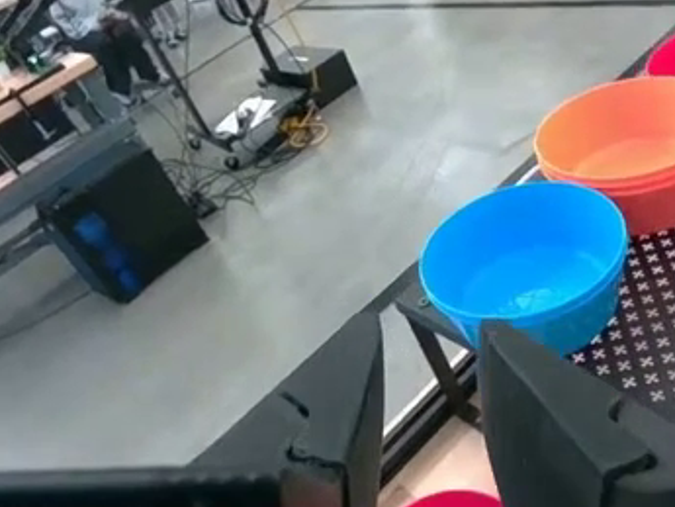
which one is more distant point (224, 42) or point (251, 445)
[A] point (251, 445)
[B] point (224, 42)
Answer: B
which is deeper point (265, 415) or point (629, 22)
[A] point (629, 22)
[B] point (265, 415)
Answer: A
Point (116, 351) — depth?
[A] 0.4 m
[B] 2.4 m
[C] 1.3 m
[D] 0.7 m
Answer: B
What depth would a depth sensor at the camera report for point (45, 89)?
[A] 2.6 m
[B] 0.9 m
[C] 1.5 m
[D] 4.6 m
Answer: A
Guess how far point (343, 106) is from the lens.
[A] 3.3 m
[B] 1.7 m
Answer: A
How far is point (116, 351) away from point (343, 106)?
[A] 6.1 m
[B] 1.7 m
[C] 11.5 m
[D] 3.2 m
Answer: B
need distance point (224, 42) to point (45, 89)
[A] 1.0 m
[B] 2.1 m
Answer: B
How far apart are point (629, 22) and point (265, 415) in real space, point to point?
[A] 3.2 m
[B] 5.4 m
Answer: A
